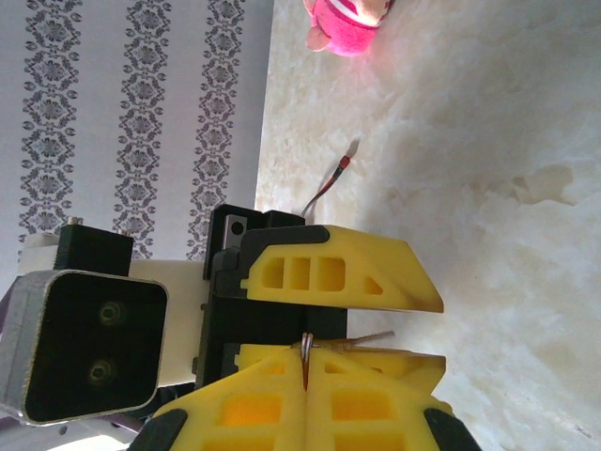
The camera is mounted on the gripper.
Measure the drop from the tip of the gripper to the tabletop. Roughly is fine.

22 centimeters

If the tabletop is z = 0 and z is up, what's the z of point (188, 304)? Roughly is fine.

23 centimeters

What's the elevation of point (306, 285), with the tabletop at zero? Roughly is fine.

21 centimeters

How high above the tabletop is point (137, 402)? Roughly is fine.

25 centimeters

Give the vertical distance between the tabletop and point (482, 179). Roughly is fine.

0 centimeters

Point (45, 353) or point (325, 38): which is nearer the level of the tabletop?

Point (325, 38)

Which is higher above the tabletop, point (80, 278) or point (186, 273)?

Point (80, 278)

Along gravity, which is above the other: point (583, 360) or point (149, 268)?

Point (149, 268)

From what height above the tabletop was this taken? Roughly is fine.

27 centimeters

